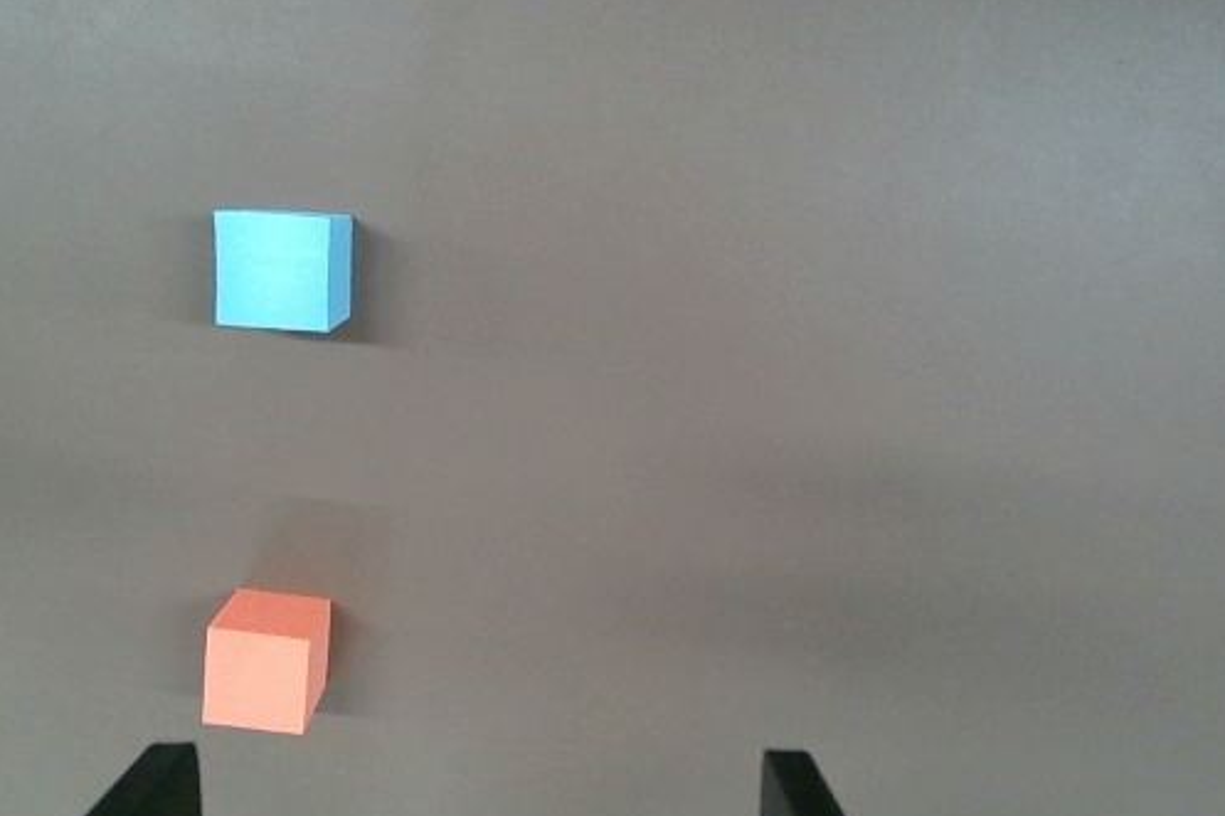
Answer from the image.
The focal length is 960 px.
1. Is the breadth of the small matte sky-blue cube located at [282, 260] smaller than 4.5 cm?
No
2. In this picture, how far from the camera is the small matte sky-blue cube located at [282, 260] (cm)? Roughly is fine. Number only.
50
